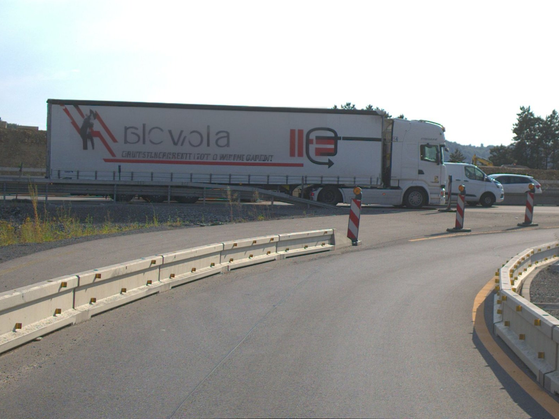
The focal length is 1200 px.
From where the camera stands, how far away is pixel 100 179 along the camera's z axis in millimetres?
44294

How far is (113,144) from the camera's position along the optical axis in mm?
47370

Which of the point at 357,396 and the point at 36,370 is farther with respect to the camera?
the point at 36,370

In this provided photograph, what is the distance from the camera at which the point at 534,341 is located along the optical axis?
11.4 m

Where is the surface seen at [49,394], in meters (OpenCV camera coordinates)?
(-1.66, 1.33, 8.68)

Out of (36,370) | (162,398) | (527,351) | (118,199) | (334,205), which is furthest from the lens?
(118,199)

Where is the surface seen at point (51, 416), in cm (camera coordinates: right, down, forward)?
(-149, 135, 785)

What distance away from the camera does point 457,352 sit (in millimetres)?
11809

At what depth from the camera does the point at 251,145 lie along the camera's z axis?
48.4 meters

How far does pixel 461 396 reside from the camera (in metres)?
9.14

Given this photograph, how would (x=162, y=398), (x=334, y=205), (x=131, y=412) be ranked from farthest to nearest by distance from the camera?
1. (x=334, y=205)
2. (x=162, y=398)
3. (x=131, y=412)

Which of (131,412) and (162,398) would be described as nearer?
(131,412)

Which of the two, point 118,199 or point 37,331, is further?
point 118,199

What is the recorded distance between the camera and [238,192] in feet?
150

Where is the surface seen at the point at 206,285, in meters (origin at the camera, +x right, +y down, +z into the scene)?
(-1.12, 1.16, 18.40)

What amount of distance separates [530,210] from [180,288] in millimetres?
35584

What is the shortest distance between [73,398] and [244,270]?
42.8 feet

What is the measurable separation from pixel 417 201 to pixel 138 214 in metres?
13.6

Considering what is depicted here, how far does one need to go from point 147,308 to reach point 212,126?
33667 mm

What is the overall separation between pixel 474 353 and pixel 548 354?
145 cm

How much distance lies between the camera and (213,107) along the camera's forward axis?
157 feet

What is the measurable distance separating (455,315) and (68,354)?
643cm

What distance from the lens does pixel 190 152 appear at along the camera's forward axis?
47943 millimetres
